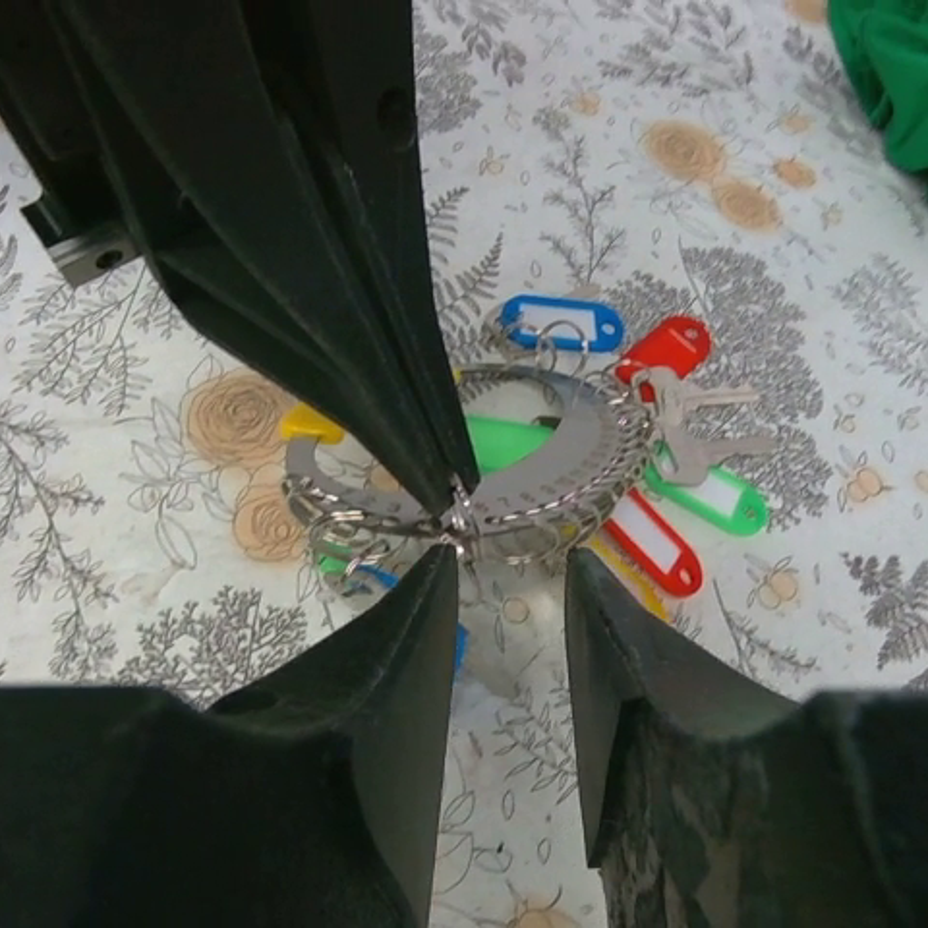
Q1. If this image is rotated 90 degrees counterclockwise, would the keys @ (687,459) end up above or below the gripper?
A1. Above

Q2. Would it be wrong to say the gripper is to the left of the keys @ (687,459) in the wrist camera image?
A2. No

